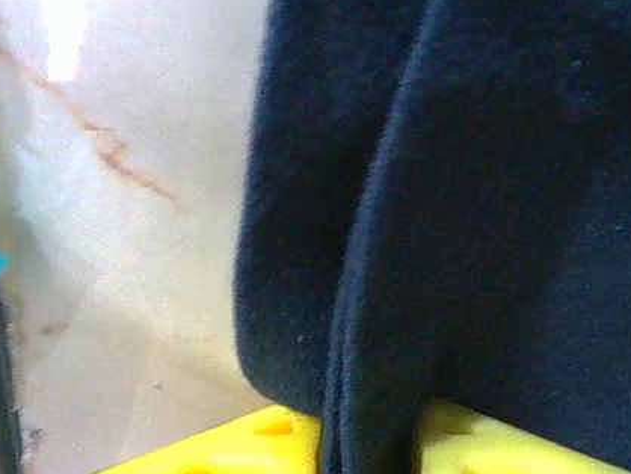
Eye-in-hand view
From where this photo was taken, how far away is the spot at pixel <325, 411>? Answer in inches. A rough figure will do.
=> 3 in
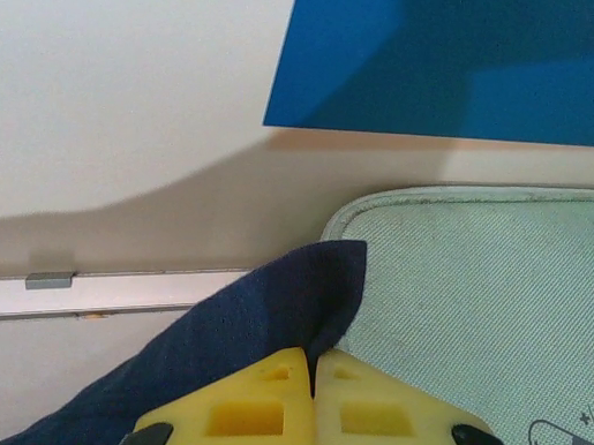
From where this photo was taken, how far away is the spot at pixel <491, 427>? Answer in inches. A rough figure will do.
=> 7 in
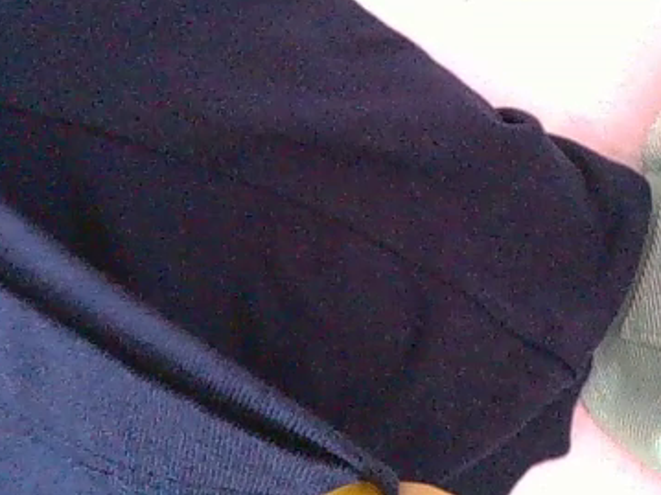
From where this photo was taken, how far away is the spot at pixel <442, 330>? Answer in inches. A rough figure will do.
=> 8 in
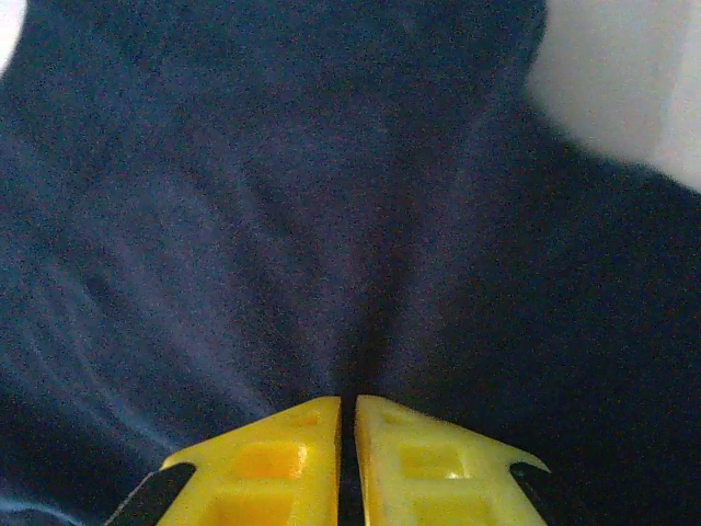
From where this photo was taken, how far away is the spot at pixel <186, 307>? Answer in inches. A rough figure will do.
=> 4 in
